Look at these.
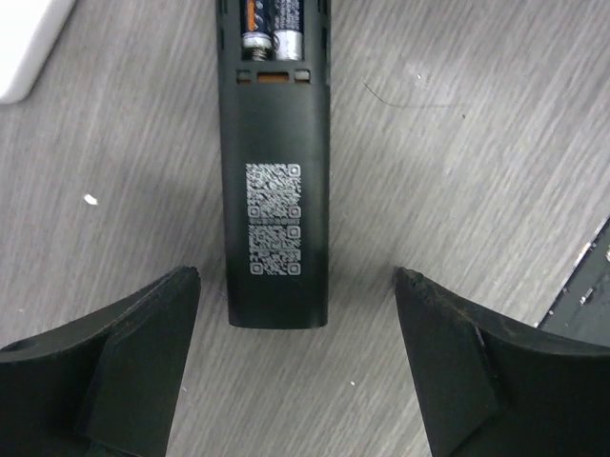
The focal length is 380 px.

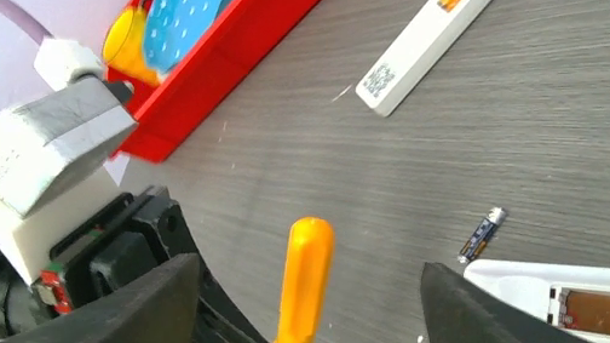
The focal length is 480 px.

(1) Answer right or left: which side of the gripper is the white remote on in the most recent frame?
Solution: right
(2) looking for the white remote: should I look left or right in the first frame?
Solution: left
